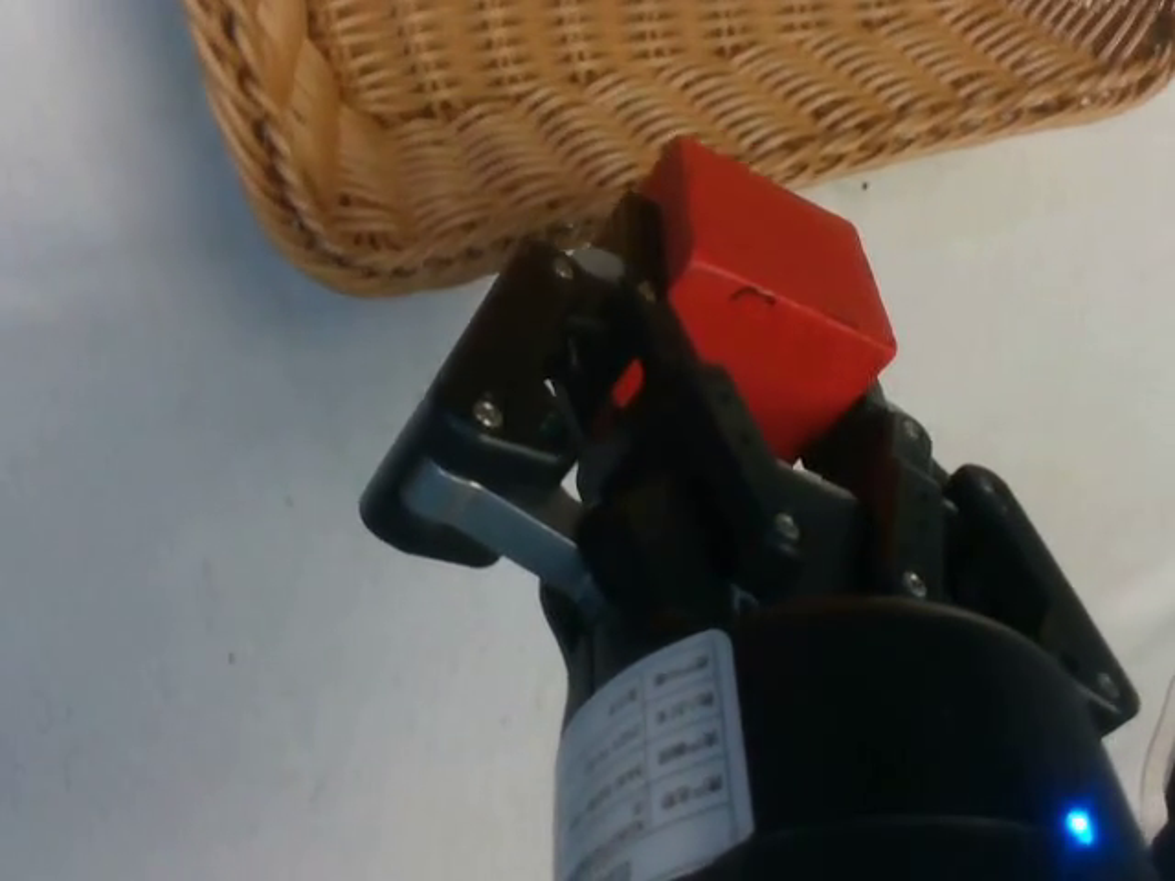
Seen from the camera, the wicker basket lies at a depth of 32 cm.
